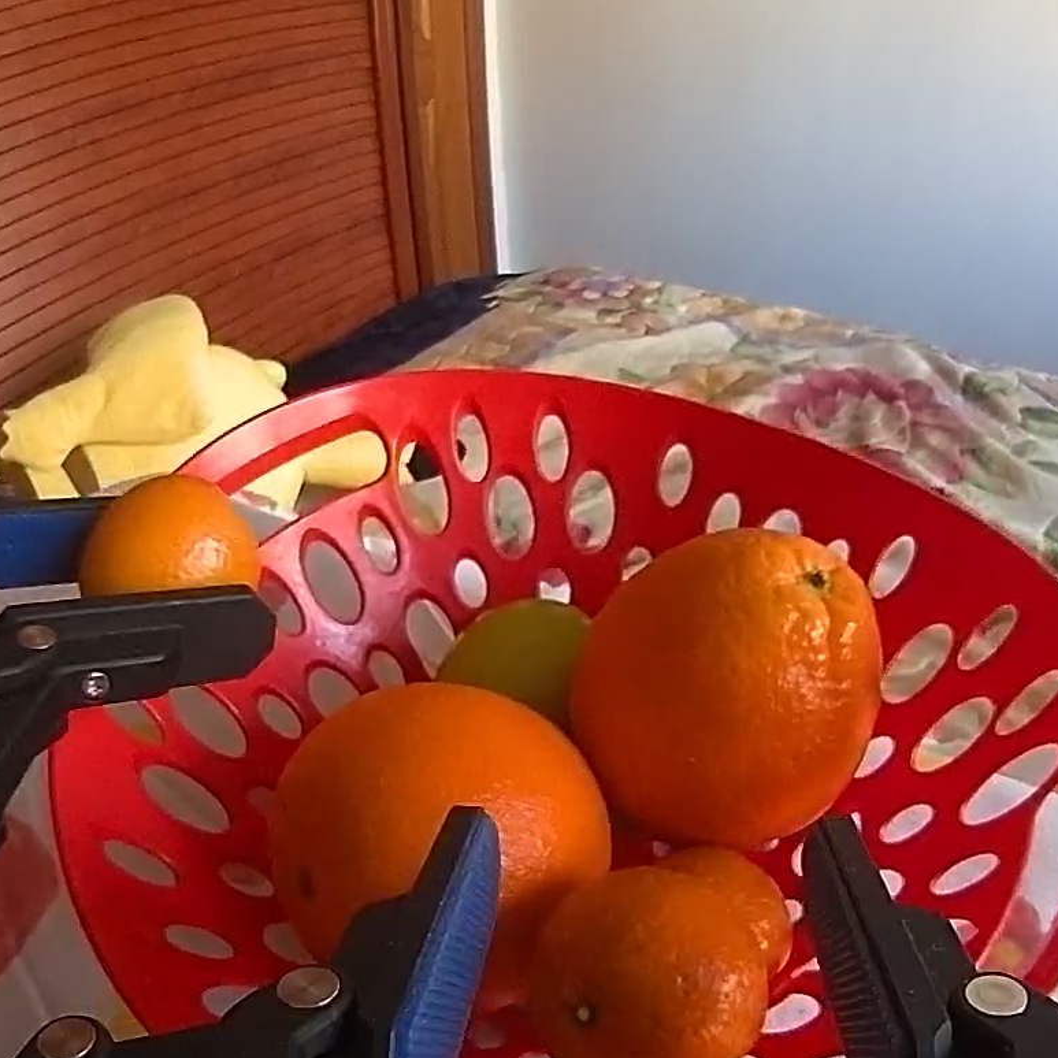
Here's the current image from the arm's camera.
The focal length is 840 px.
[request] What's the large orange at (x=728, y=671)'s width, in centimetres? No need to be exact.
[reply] 7 cm
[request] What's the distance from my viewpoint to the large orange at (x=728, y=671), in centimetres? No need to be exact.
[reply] 18 cm
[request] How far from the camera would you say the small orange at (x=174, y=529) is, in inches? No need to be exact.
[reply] 6 in
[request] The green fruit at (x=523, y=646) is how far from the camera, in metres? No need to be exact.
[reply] 0.24 m
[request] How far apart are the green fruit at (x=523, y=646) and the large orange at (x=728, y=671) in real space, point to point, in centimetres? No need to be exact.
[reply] 8 cm
